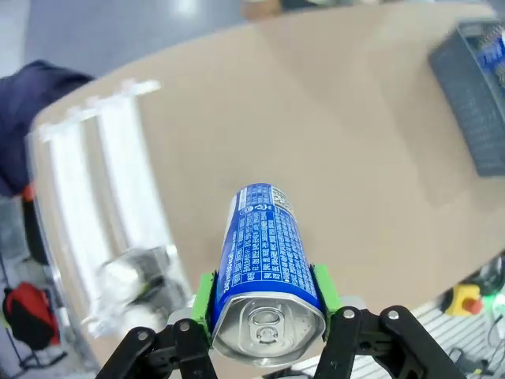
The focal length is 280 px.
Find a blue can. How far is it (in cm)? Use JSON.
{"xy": [267, 315], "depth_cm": 11.3}
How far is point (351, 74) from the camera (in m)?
0.451
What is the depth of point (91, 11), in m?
1.238
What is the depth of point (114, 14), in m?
1.256
